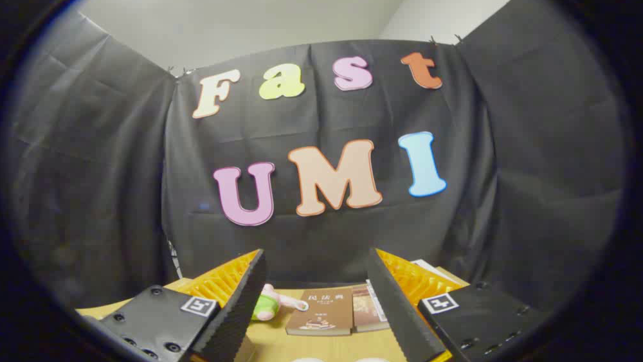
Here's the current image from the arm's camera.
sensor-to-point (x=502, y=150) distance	66.7 centimetres
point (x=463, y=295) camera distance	6.2 centimetres
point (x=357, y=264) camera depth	82.1 centimetres
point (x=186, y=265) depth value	86.0 centimetres
